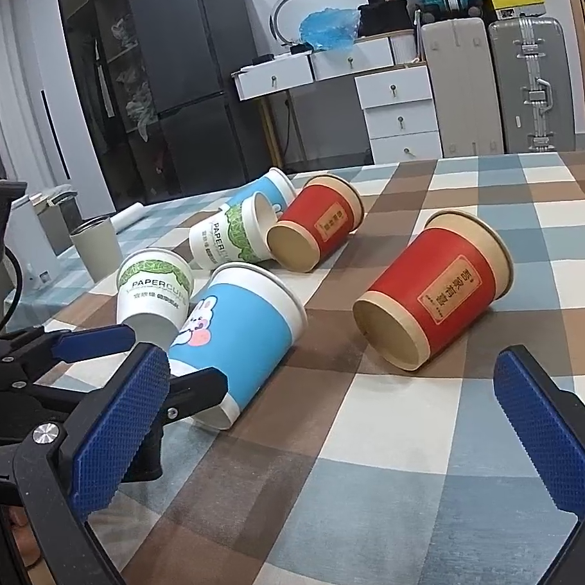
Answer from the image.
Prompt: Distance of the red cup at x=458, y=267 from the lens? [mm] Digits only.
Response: 210

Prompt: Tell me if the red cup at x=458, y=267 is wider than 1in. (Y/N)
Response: Y.

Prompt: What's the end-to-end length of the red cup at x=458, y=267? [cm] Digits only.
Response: 9.9

